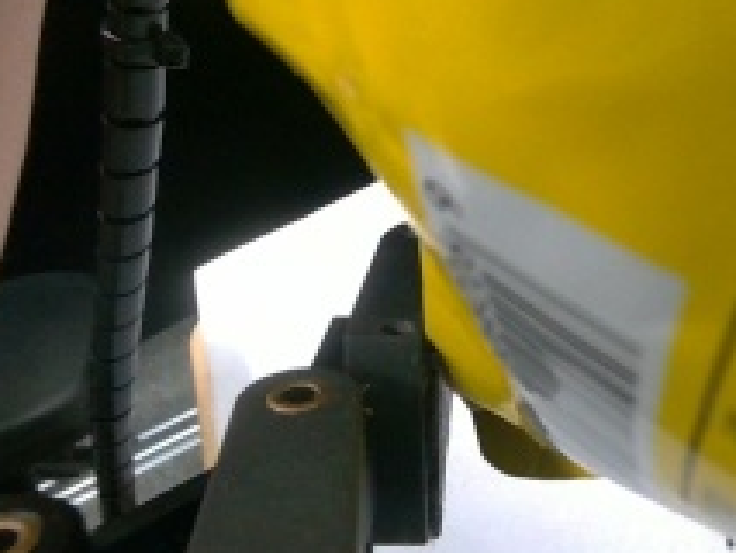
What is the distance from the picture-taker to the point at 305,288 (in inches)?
13.80

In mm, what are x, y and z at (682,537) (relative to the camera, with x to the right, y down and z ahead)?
(89, 74, 205)

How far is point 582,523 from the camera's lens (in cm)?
22.1

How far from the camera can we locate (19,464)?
268 millimetres

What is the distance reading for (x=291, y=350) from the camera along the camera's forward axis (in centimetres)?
32.5

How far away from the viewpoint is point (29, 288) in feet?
1.009

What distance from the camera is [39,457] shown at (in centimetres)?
27.0

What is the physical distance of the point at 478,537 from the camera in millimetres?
233

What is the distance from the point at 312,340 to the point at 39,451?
10.4cm

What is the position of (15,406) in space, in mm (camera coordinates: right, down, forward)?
(-111, 41, 265)

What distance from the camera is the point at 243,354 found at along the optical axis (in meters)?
0.336

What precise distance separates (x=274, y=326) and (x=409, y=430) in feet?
0.835
